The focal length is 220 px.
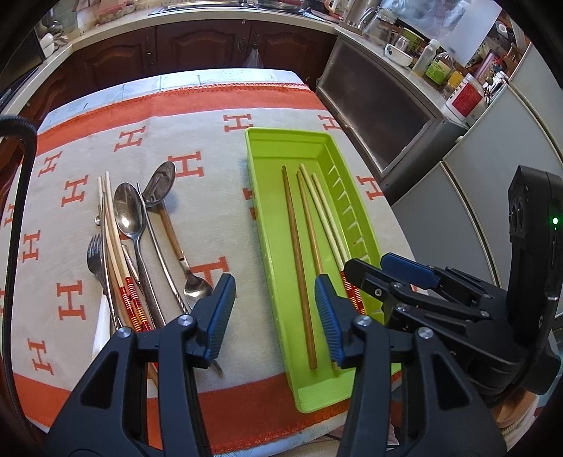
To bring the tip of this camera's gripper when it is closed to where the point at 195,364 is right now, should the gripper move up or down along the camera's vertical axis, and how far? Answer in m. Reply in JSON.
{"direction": "down", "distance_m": 0.019}

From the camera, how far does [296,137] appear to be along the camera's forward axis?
26.9cm

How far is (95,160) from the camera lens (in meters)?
0.227

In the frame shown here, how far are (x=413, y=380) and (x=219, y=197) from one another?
0.243m

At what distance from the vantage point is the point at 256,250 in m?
0.226

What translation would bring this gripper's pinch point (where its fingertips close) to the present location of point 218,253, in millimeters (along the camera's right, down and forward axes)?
(-59, -1, 85)

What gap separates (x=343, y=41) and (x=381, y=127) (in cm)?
44.0

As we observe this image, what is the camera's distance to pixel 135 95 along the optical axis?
1.026ft

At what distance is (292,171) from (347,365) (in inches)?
9.95

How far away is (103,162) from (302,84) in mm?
439

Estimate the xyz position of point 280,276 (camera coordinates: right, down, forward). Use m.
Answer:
(0.005, 0.056, 0.215)

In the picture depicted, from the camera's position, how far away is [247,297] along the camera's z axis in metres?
0.201

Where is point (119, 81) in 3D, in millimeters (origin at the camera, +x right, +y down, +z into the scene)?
(-619, -555, 550)

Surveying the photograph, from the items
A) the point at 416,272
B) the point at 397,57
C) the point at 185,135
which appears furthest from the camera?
the point at 397,57

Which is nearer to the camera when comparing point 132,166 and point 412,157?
point 132,166

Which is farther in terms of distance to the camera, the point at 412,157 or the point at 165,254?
the point at 412,157

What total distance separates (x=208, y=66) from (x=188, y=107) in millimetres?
588

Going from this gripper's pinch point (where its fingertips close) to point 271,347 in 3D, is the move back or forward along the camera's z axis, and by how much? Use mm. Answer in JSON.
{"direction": "forward", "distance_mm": 52}

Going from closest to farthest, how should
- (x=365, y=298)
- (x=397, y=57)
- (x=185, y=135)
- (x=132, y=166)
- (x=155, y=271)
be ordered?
(x=155, y=271)
(x=365, y=298)
(x=132, y=166)
(x=185, y=135)
(x=397, y=57)

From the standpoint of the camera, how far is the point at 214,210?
237 mm

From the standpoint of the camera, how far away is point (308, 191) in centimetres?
27.3

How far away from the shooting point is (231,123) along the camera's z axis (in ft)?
1.019

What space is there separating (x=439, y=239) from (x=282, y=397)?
0.609 m

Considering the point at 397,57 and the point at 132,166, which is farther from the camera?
the point at 397,57

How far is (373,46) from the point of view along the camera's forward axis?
0.587 m

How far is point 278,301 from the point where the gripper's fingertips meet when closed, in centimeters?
4.1

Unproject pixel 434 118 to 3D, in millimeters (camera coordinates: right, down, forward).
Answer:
(448, -288, 436)
